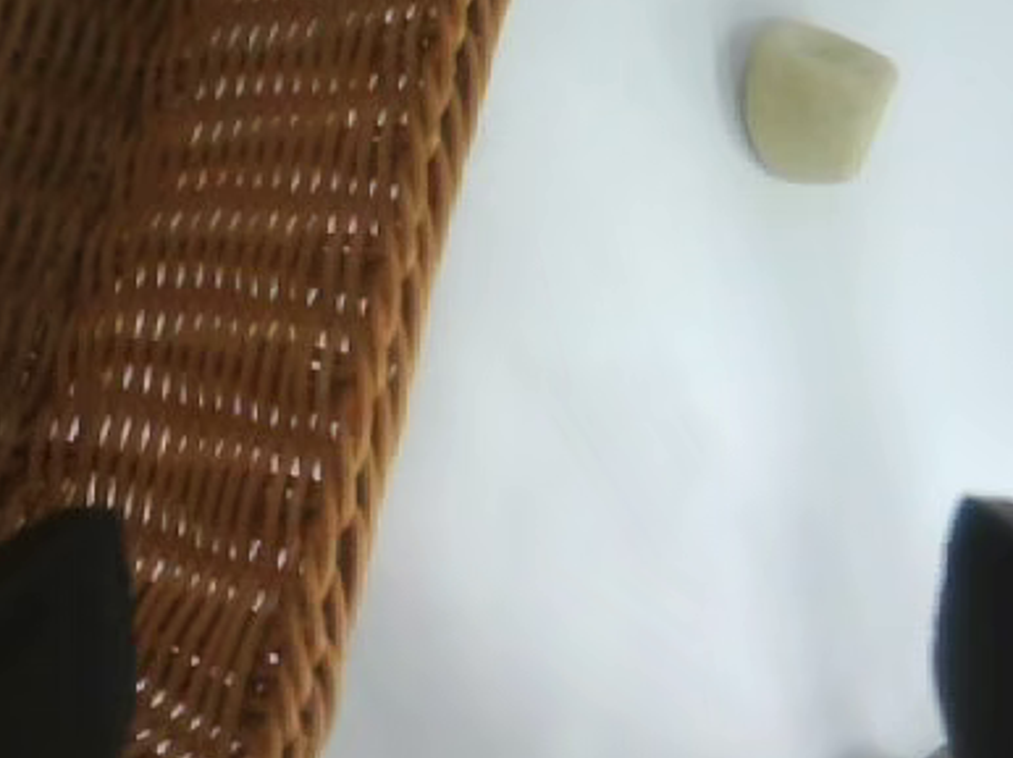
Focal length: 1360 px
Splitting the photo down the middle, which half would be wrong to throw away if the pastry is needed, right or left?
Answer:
Right
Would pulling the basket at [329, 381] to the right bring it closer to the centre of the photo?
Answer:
Yes
